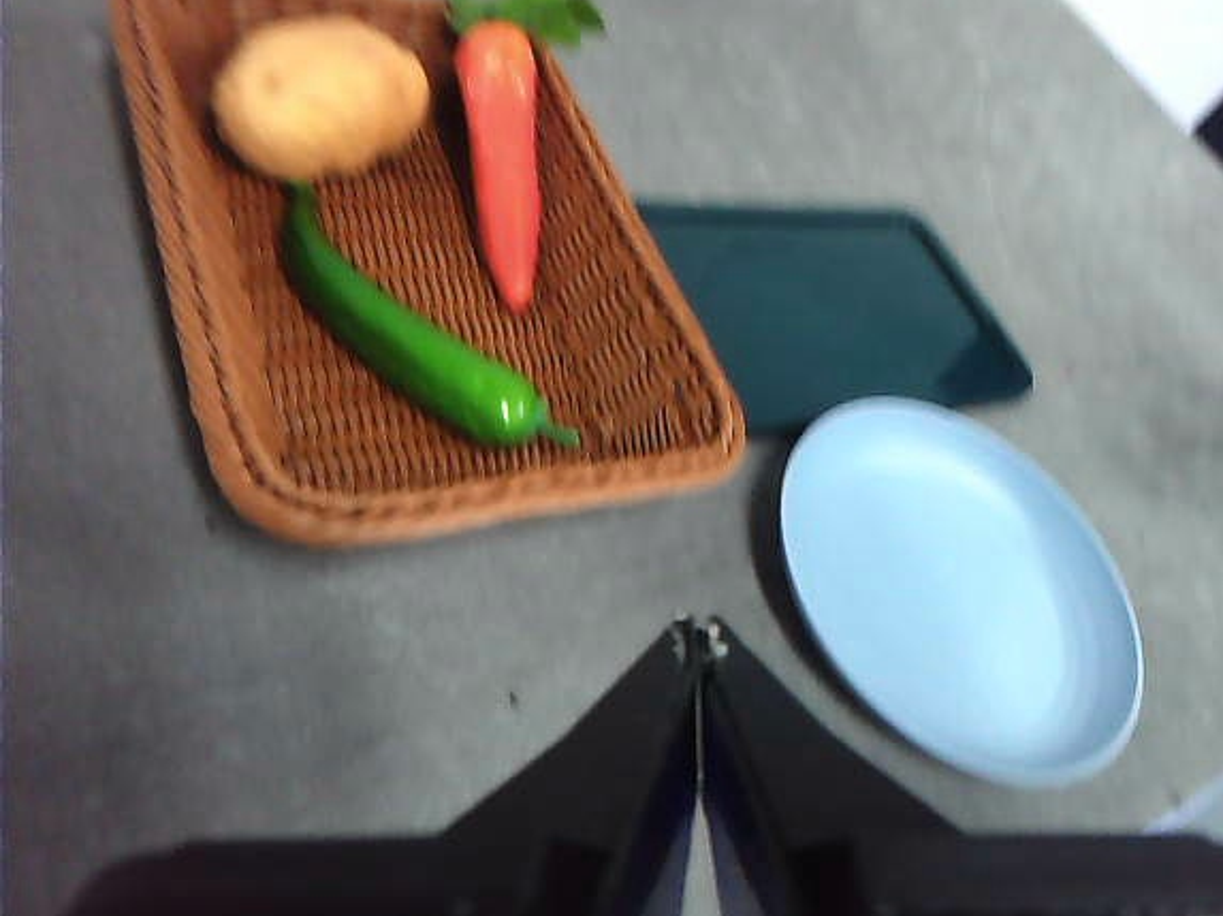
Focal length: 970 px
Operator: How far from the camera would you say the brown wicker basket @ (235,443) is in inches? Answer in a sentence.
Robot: The picture puts the brown wicker basket @ (235,443) at a depth of 11.3in.
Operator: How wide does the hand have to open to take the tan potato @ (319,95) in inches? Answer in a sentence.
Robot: To fit around the tan potato @ (319,95), the fingers should spread 3.6in.
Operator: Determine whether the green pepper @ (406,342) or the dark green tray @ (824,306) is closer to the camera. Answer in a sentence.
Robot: Checking the green pepper @ (406,342) against the dark green tray @ (824,306), the one with less depth is the green pepper.
